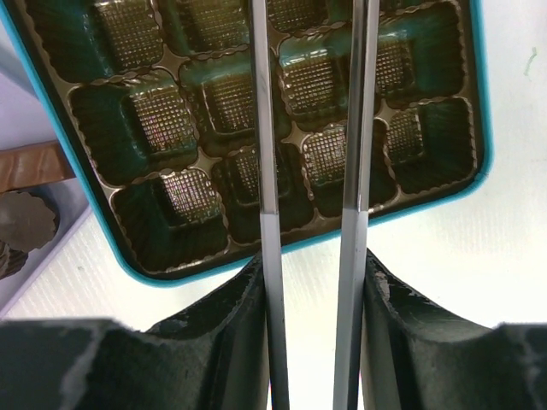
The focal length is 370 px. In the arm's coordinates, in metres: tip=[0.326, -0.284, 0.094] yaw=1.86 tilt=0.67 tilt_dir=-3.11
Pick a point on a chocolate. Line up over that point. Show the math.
Chocolate: at (31, 166)
Spot straight below the gripper: (304, 232)
Error right in the picture ≈ -0.127 m
Error up in the picture ≈ 0.032 m
Picture right, in the arm's axes = (cos(yaw), sin(yaw)) = (cos(1.86), sin(1.86)) = (-0.285, 0.958)
Picture up, in the arm's axes = (-sin(yaw), cos(yaw)) = (-0.958, -0.285)
Move = error right × picture right + error up × picture up = -0.127 × (-0.285, 0.958) + 0.032 × (-0.958, -0.285) = (0.006, -0.131) m
New position = tip + move = (0.326, -0.284) + (0.006, -0.131) = (0.332, -0.415) m
Distance to move = √(0.006² + (-0.131)²) = 0.131 m
Already lined up (within 0.02 m)? 0.131 ≥ 0.02, so no
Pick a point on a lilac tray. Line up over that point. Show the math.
Lilac tray: at (1, 121)
Spot straight below the gripper: (304, 232)
Error right in the picture ≈ -0.143 m
Error up in the picture ≈ 0.052 m
Picture right, in the arm's axes = (cos(yaw), sin(yaw)) = (cos(1.86), sin(1.86)) = (-0.285, 0.958)
Picture up, in the arm's axes = (-sin(yaw), cos(yaw)) = (-0.958, -0.285)
Move = error right × picture right + error up × picture up = -0.143 × (-0.285, 0.958) + 0.052 × (-0.958, -0.285) = (-0.009, -0.152) m
New position = tip + move = (0.326, -0.284) + (-0.009, -0.152) = (0.317, -0.436) m
Distance to move = √((-0.009)² + (-0.152)²) = 0.152 m
Already lined up (within 0.02 m)? 0.152 ≥ 0.02, so no
